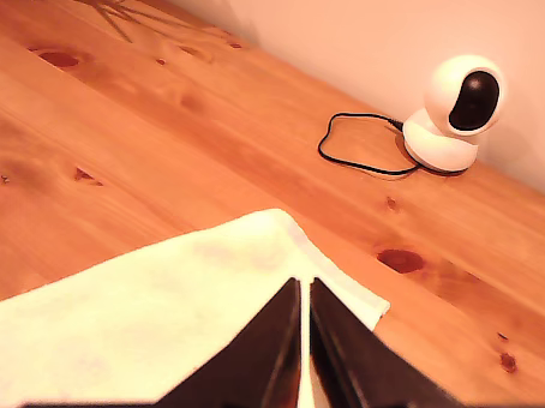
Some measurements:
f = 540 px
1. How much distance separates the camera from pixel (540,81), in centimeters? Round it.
54 centimeters.
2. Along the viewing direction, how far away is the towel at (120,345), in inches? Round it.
14 inches.
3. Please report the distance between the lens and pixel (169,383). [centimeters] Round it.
34 centimeters.
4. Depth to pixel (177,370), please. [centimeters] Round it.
35 centimeters.
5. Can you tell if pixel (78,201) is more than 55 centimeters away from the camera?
Nope.
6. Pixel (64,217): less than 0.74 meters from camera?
Yep.
